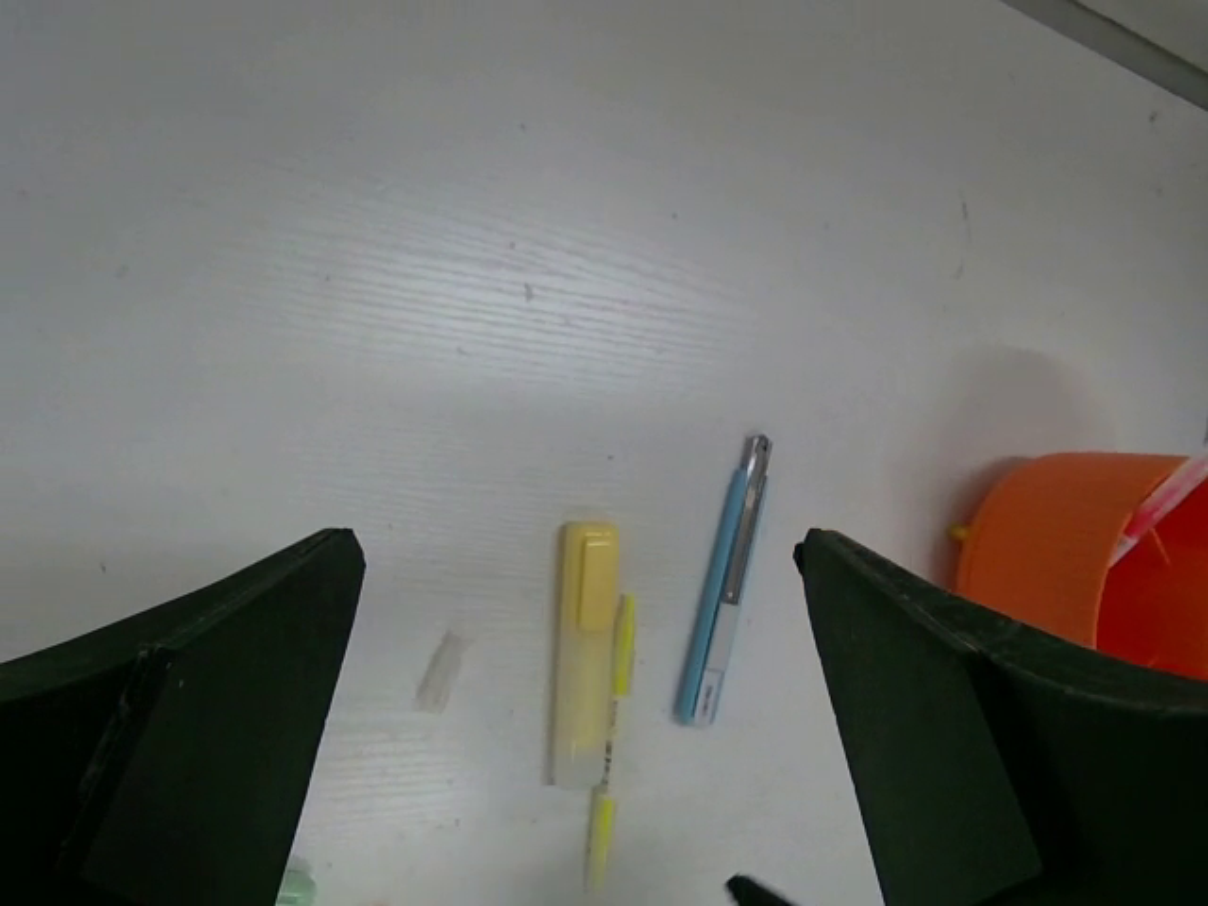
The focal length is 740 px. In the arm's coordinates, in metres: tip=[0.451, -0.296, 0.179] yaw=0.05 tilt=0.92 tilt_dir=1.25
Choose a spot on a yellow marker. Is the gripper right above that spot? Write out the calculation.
Yellow marker: pixel (623, 650)
Where the gripper would land: (425, 484)
Error right in the picture ≈ 0.084 m
Error up in the picture ≈ -0.077 m
Picture right, in the arm's axes = (cos(yaw), sin(yaw)) = (cos(0.05), sin(0.05)) = (0.999, 0.050)
Picture up, in the arm's axes = (-sin(yaw), cos(yaw)) = (-0.050, 0.999)
Move = error right × picture right + error up × picture up = 0.084 × (0.999, 0.050) + (-0.077) × (-0.050, 0.999) = (0.088, -0.073) m
New position = tip + move = (0.451, -0.296) + (0.088, -0.073) = (0.539, -0.369) m
Distance to move = √(0.088² + (-0.073)²) = 0.114 m
Lined up (within 0.02 m)? 0.114 ≥ 0.02, so no
